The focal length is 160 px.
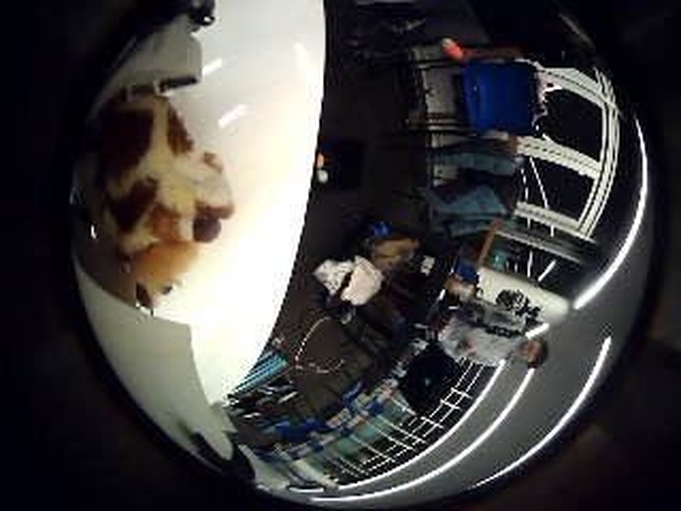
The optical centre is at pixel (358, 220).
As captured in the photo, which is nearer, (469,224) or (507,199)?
(507,199)

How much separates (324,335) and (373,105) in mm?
2261

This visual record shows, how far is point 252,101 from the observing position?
0.347 ft

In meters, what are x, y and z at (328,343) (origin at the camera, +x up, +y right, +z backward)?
(-1.501, -0.388, -1.539)

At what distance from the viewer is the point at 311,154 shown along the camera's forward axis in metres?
0.165

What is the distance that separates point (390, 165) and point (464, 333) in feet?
4.909

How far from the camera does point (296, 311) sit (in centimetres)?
107.5

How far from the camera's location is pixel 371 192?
4.449 ft

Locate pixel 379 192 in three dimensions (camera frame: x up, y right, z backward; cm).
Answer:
(21.8, 16.6, -144.3)

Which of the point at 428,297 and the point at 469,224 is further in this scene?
the point at 469,224

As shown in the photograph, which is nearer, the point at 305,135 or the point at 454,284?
the point at 305,135

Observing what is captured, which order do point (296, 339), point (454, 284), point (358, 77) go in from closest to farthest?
point (454, 284)
point (358, 77)
point (296, 339)

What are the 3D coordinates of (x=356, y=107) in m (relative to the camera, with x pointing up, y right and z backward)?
(0.799, -0.039, -1.030)

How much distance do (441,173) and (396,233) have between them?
1.653 m

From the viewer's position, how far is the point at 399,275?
151.8 cm

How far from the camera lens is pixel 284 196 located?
15.8 centimetres

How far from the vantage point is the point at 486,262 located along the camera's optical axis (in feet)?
12.335

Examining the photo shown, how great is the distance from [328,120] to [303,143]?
93.6 centimetres

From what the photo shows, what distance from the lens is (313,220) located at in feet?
3.302

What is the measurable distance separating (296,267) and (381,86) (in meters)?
1.599

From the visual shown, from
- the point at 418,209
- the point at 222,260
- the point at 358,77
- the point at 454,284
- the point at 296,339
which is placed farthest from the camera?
the point at 418,209

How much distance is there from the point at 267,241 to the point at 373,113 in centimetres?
133.7

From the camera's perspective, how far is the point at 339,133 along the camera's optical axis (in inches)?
38.99
